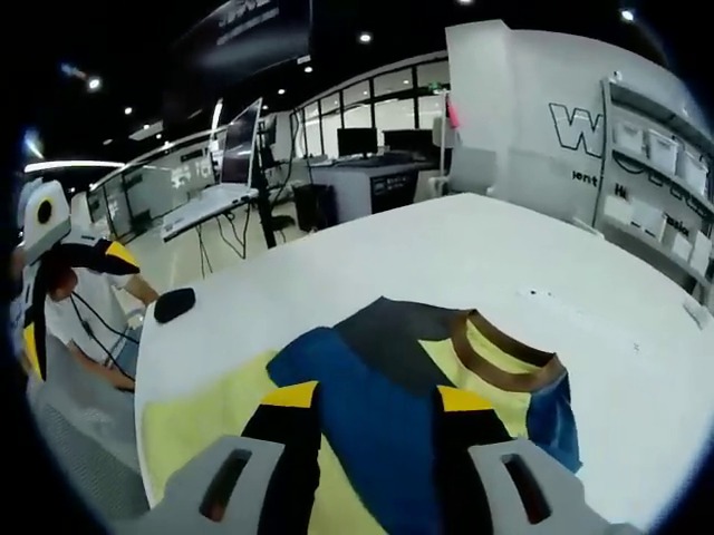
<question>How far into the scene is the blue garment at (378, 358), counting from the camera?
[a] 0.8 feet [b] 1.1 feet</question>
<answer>a</answer>
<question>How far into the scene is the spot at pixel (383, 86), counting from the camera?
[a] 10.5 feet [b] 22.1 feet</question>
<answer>a</answer>
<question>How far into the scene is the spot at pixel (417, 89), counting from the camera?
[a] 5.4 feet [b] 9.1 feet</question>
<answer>b</answer>
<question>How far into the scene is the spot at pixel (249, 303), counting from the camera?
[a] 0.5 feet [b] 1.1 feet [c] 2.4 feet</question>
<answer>b</answer>
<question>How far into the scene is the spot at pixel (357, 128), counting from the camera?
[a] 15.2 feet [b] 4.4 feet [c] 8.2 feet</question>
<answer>c</answer>
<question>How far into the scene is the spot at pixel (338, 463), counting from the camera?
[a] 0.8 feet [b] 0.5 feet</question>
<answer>b</answer>
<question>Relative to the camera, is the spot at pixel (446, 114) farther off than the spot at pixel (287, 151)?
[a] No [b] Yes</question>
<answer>a</answer>
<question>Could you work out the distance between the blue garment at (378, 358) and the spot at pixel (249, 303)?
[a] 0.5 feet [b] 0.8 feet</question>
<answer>b</answer>
